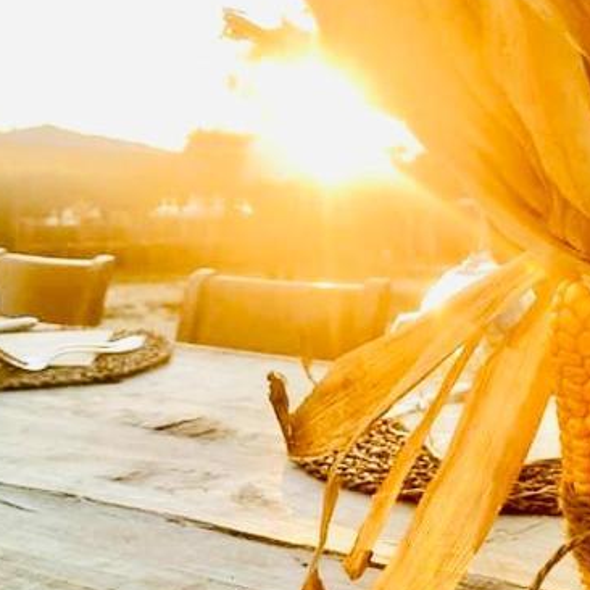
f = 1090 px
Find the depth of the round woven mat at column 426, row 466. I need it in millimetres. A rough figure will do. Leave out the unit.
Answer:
803
